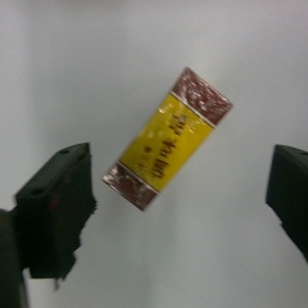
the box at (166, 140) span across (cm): 2.2
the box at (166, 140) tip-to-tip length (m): 0.058
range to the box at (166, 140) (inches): 4.5
